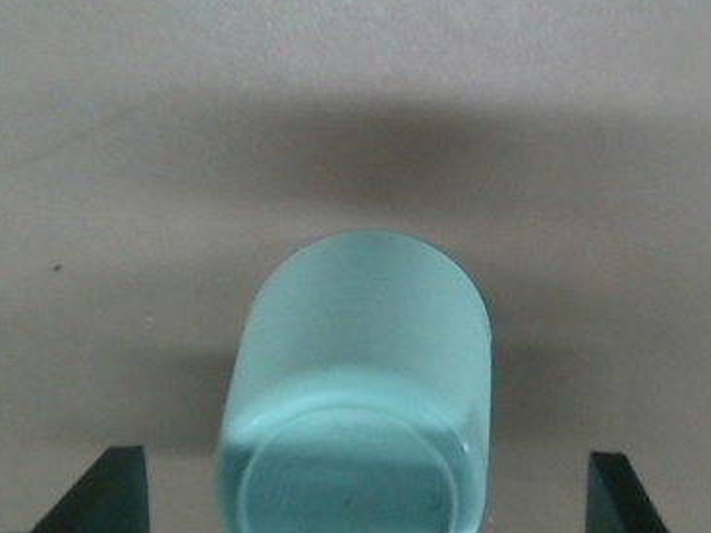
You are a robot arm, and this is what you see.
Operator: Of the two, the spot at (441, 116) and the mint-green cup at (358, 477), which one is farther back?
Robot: Farther: the spot at (441, 116)
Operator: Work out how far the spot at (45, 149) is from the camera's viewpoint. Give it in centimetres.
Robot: Close to 22.4 centimetres.
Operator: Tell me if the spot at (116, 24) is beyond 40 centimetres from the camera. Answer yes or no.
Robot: no
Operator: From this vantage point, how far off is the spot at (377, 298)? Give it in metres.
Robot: About 0.186 metres.
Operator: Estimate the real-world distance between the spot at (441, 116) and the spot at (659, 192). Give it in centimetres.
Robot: 7.0 centimetres
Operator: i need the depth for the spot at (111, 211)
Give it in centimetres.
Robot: About 22.8 centimetres from the camera.
